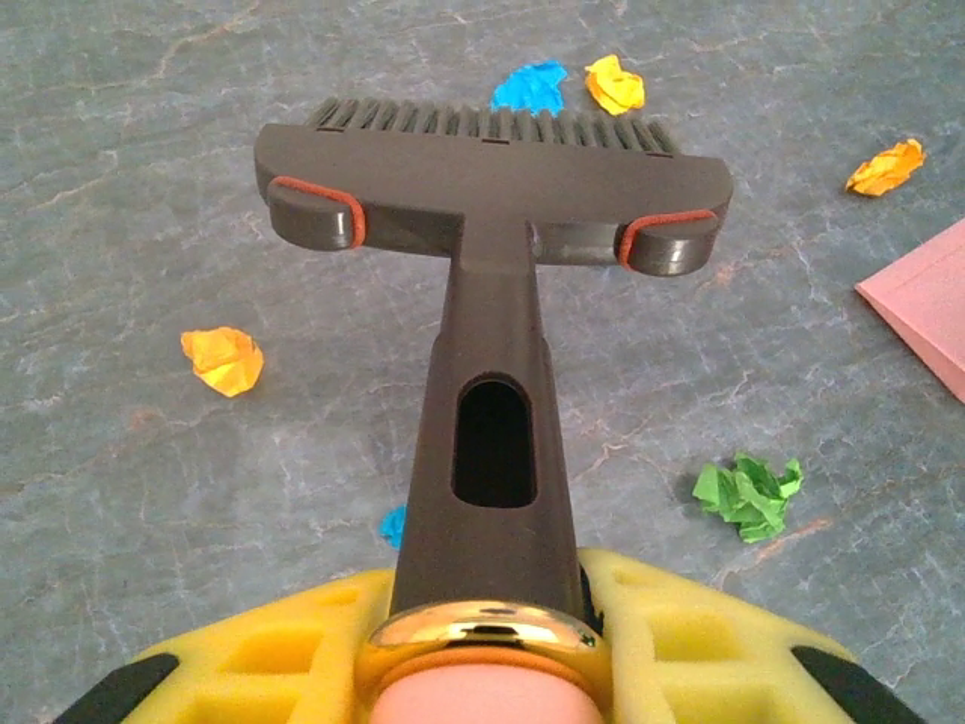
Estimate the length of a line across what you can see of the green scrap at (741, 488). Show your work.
Real span ≈ 5.1 cm
Edge pixels: (701, 473), (785, 506)
Apparent span = sqrt((785 - 701)^2 + (506 - 473)^2) = 90 px
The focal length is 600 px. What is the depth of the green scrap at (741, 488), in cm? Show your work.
Distance = focal length * real span / apparent span = 600 * 5.1 / 90 = 34.0 cm
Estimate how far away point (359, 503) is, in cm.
33.2
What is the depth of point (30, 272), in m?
0.372
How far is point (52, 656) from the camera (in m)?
0.295
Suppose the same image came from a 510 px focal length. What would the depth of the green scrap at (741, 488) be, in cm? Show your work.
Distance = focal length * real span / apparent span = 510 * 5.1 / 90 = 28.9 cm
